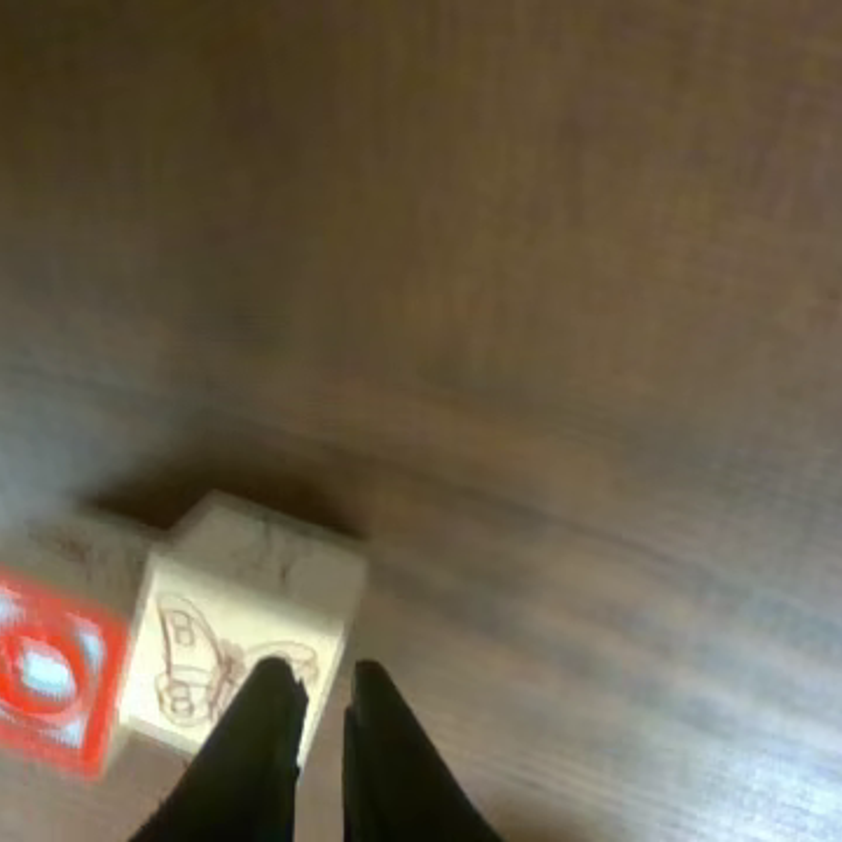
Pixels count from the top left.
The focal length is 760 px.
sideways alignment to the lower-centre red-faced block at <33, 644> (centimeters) = 4.4 to the left
range to the butterfly block at <253, 588> from gripper tips (centimeters) = 2.4
fingertip plane to the lower-centre red-faced block at <33, 644> (centimeters) = 2.1
